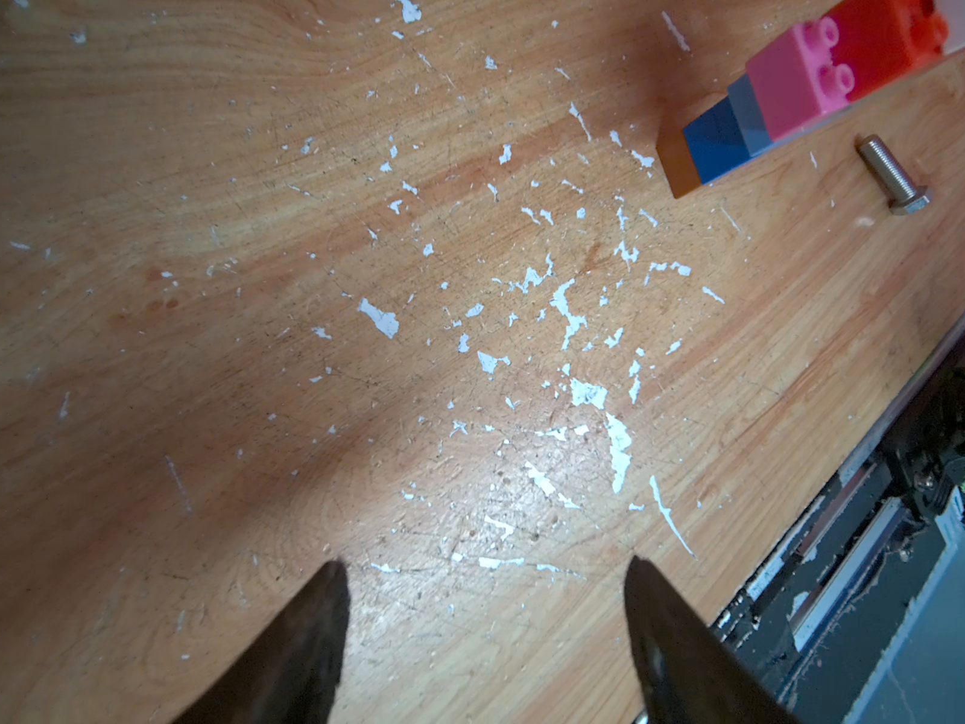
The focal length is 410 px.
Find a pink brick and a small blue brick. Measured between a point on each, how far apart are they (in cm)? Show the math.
Pink brick: at (802, 86), depth ≈ 15.0 cm
Small blue brick: at (713, 137), depth ≈ 21.3 cm
Offset across the image ≈ 1.4 cm
Depth offset = 21.3 − 15.0 = 6.3 cm
Distance = √(offset across the image² + depth offset²) = √(1.4² + 6.3²) = 6.5 cm
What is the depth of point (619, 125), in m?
0.236
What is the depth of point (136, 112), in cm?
15.3
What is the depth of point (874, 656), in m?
0.279
